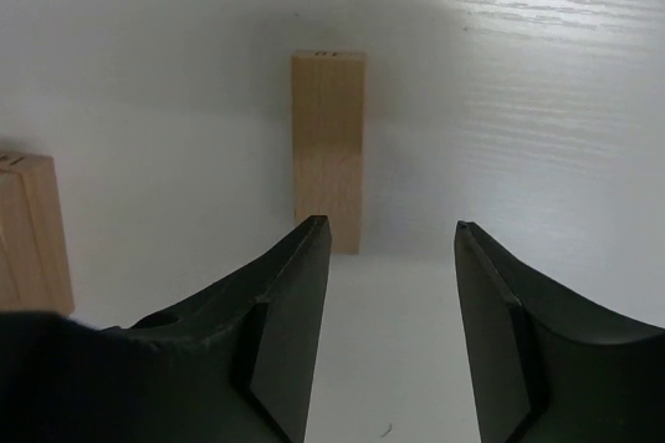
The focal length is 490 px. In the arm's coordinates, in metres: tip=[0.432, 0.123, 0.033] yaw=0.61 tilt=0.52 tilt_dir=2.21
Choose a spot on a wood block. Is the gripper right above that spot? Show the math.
Wood block: at (21, 273)
Going straight down, the gripper lands at: (390, 180)
Gap right in the image: about -0.137 m
Gap up in the image: about -0.028 m
Image right, in the arm's axes = (cos(yaw), sin(yaw)) = (cos(0.61), sin(0.61)) = (0.820, 0.573)
Image up, in the arm's axes = (-sin(yaw), cos(yaw)) = (-0.573, 0.820)
Move = gap right * image right + gap up * image up = -0.137 * (0.820, 0.573) + (-0.028) * (-0.573, 0.820) = (-0.096, -0.101) m
New position = tip + move = (0.432, 0.123) + (-0.096, -0.101) = (0.336, 0.022) m
Length of the move = sqrt((-0.096)^2 + (-0.101)^2) = 0.139 m
Lined up (within 0.02 m)? 0.139 >= 0.02, so no
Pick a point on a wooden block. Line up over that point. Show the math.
Wooden block: at (328, 80)
Going straight down, the gripper lands at: (390, 180)
Gap right in the image: about -0.020 m
Gap up in the image: about 0.042 m
Image right, in the arm's axes = (cos(yaw), sin(yaw)) = (cos(0.61), sin(0.61)) = (0.820, 0.573)
Image up, in the arm's axes = (-sin(yaw), cos(yaw)) = (-0.573, 0.820)
Move = gap right * image right + gap up * image up = -0.020 * (0.820, 0.573) + 0.042 * (-0.573, 0.820) = (-0.040, 0.023) m
New position = tip + move = (0.432, 0.123) + (-0.040, 0.023) = (0.392, 0.146) m
Length of the move = sqrt((-0.040)^2 + 0.023^2) = 0.046 m
Lined up before the move (within 0.02 m)? 0.046 >= 0.02, so no
